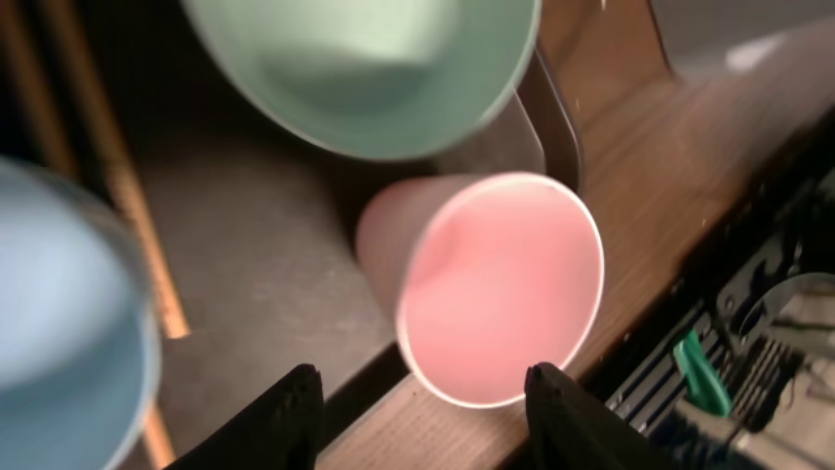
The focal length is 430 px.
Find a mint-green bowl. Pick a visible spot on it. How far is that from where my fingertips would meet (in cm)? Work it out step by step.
Where the fingertips would meet: at (416, 386), depth ~ 9.5 cm
Mint-green bowl: at (384, 76), depth ~ 18.7 cm
Ahead = object depth - fingertip depth = 18.7 - 9.5 = 9.2 cm
Right of the fingertips ~ -1.5 cm
Down from the fingertips ~ -10.4 cm
Total distance = sqrt(ahead**2 + right**2 + down**2) = sqrt(9.2**2 + (-1.5)**2 + (-10.4)**2) = 14.0 cm
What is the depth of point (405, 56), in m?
0.19
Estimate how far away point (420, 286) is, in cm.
19.4
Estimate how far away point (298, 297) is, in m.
0.19
